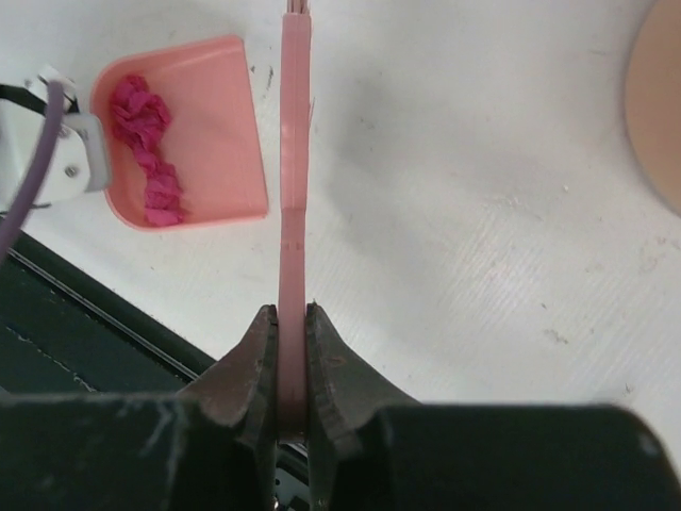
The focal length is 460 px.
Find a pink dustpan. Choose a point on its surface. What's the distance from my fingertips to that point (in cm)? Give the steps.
Where the fingertips would meet: at (293, 314), depth ≈ 14.9 cm
Pink dustpan: at (195, 73), depth ≈ 38.0 cm
Ahead = object depth - fingertip depth = 38.0 - 14.9 = 23.1 cm
Right of the fingertips ≈ -8.4 cm
Down from the fingertips ≈ -17.2 cm
Distance = √(ahead² + right² + down²) = √(23.1² + (-8.4)² + (-17.2)²) = 30.0 cm
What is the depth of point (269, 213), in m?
0.377
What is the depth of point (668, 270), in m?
0.309
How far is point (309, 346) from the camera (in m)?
0.108
